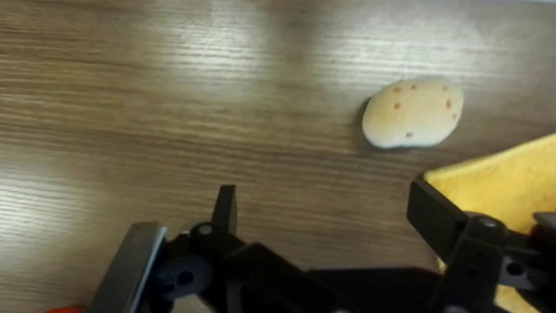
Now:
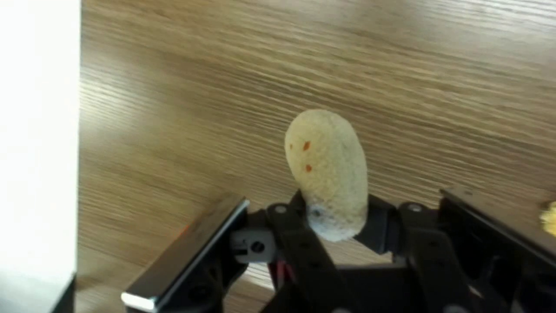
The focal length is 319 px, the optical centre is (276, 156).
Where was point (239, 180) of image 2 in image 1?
[95, 250]
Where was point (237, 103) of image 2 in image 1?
[82, 161]
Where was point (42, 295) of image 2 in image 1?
out of view
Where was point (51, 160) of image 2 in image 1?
out of view
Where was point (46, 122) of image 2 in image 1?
out of view
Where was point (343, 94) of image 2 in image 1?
[191, 134]
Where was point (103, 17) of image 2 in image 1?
out of view
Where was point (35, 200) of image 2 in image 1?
out of view
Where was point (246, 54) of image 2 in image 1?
[86, 109]
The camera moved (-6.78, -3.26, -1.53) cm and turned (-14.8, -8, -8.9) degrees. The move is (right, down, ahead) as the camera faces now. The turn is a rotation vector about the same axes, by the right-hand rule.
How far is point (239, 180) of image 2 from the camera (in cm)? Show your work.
Match in image 1: (95, 250)
Lens distortion: small
Without the rotation = (95, 250) rotated by (14.8, 8, 8.9) degrees = (149, 139)
Parallax in x = 149 − 239 = -90 px
Pixels from centre = 149 − 276 = -127 px
Depth = (focal length × move right − pixels from centre × move ahead) / parallax = (319 × (-6.78) − (-127) × (-1.53)) / (-90) = (-2162.82 − 194.31) / (-90) = -2357.13 / (-90) = 26.2 cm
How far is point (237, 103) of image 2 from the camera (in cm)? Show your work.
Match in image 1: (82, 161)
Lens distortion: small
Without the rotation = (82, 161) rotated by (14.8, 8, 8.9) degrees = (140, 54)
Parallax in x = 140 − 237 = -97 px
Pixels from centre = 140 − 276 = -136 px
Depth = (focal length × move right − pixels from centre × move ahead) / parallax = (319 × (-6.78) − (-136) × (-1.53)) / (-97) = (-2162.82 − 208.08) / (-97) = -2370.9 / (-97) = 24.4 cm
